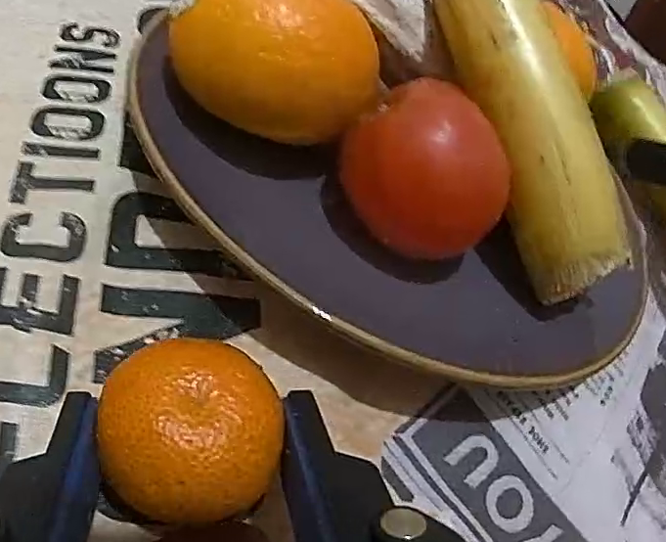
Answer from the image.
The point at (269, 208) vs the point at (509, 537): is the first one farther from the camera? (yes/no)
yes
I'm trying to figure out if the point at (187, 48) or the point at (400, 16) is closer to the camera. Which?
the point at (187, 48)
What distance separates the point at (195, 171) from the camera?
15.1 centimetres
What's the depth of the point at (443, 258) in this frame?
16.6 centimetres
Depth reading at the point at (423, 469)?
14.8 centimetres
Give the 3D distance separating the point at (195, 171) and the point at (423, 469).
9.7 centimetres
